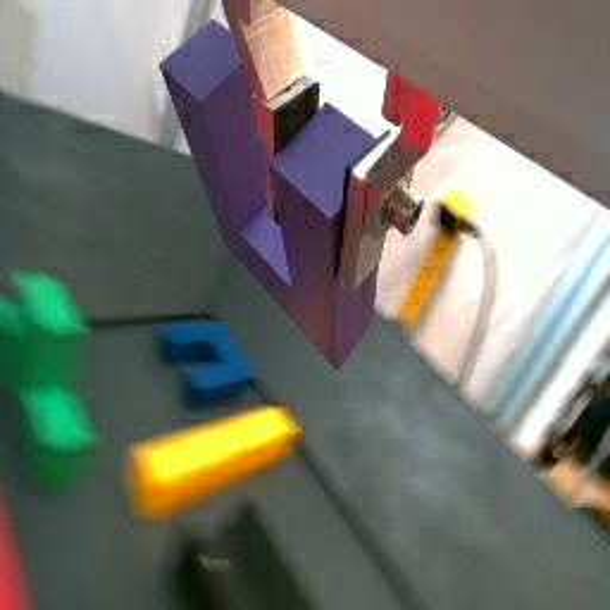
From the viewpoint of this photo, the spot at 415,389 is 53.5 cm away.
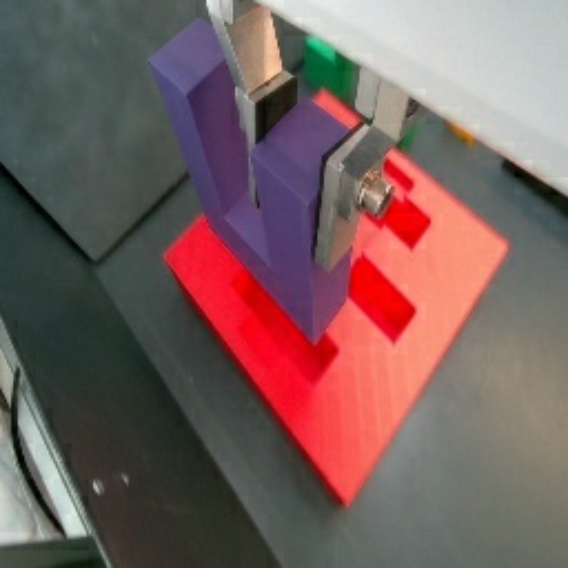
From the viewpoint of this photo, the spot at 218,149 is 18.3 cm away.
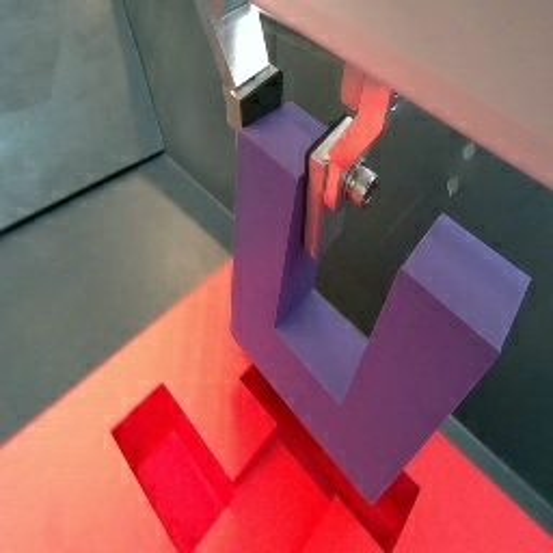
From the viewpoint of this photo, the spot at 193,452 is 21.5 cm away.
